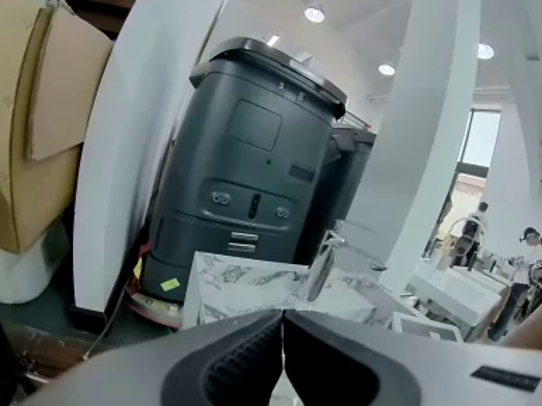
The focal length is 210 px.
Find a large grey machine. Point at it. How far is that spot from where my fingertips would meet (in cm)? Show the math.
Where the fingertips would meet: at (295, 304), depth: about 11.0 cm
Large grey machine: at (252, 166), depth: about 66.0 cm
Forward = object depth - fingertip depth = 66.0 - 11.0 = 55.0 cm
Right of the fingertips: about -9.9 cm
Down from the fingertips: about -18.3 cm
Total distance = sqrt(forward^2 + right^2 + down^2) = sqrt(55.0^2 + (-9.9)^2 + (-18.3)^2) = 58.8 cm
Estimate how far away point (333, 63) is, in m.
4.66
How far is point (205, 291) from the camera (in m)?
0.26
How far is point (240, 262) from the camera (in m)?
0.38
